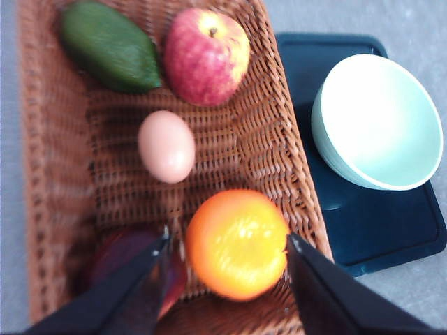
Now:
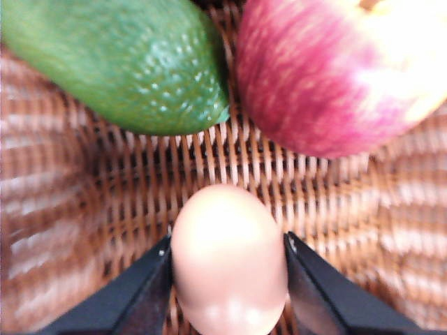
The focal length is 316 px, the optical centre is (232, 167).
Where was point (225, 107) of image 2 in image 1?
[159, 78]
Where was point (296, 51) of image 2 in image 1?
[186, 44]
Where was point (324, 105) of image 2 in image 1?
[197, 63]
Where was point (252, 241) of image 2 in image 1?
[172, 124]
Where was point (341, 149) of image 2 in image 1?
[208, 88]
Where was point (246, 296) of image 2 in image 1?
[170, 145]
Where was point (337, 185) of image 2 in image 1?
[217, 130]
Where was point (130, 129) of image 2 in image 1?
[115, 81]
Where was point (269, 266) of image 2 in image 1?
[180, 135]
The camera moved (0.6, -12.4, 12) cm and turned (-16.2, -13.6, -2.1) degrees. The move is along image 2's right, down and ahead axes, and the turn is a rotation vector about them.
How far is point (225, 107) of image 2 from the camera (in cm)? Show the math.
In image 1: (159, 78)
Lens distortion: small
Corrected for the turn = (159, 78) rotated by (16.2, 13.6, 2.1) degrees = (237, -28)
Parallax in y = -28 − 107 = -135 px
Pixels from centre = -28 − 167 = -195 px
Depth = (focal length × move down − pixels from centre × move ahead) ÷ parallax = (316 × (-12.4) − (-195) × 12) ÷ (-135) = (-3918.4 − (-2340)) ÷ (-135) = -1578.4 ÷ (-135) = 11.7 cm
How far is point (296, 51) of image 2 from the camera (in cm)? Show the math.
In image 1: (186, 44)
Lens distortion: small
Corrected for the turn = (186, 44) rotated by (16.2, 13.6, 2.1) degrees = (268, -75)
Parallax in y = -75 − 51 = -126 px
Pixels from centre = -75 − 167 = -242 px
Depth = (focal length × move down − pixels from centre × move ahead) ÷ parallax = (316 × (-12.4) − (-242) × 12) ÷ (-126) = (-3918.4 − (-2904)) ÷ (-126) = -1014.4 ÷ (-126) = 8.1 cm
